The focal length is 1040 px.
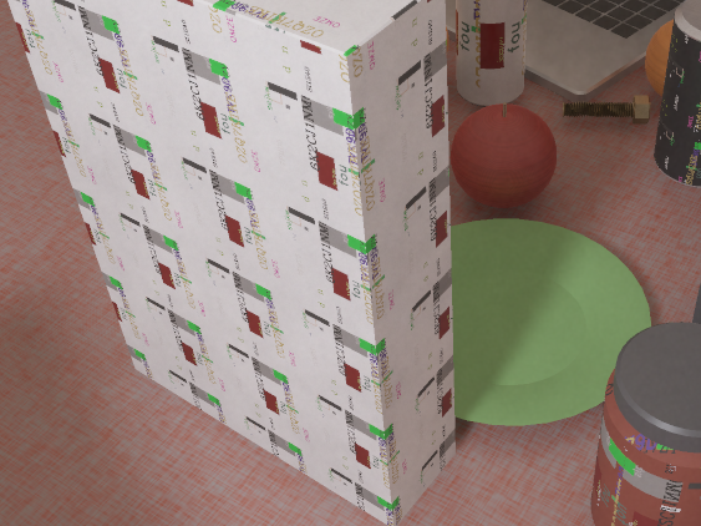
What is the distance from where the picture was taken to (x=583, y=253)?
66.2 centimetres

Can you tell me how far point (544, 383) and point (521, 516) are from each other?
87mm

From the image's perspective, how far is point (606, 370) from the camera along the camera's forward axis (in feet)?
1.941

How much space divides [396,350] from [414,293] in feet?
0.092

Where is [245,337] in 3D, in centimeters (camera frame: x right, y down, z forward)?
(-5.2, 3.7, 51.7)

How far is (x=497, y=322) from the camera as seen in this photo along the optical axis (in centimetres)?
63.7

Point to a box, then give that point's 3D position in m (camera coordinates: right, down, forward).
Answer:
(263,186), at (-0.035, -0.031, 0.424)

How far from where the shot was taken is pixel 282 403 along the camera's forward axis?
53.7 cm

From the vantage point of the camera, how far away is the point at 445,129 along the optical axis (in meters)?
0.418

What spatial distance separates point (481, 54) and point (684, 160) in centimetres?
17.0

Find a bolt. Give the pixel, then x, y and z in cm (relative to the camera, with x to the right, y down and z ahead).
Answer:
[611,109], at (19.7, -11.6, 77.1)

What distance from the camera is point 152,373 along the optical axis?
0.625 meters

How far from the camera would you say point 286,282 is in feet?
1.506

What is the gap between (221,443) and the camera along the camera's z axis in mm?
594

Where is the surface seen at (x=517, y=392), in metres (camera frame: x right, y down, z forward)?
(0.096, 0.074, 0.592)
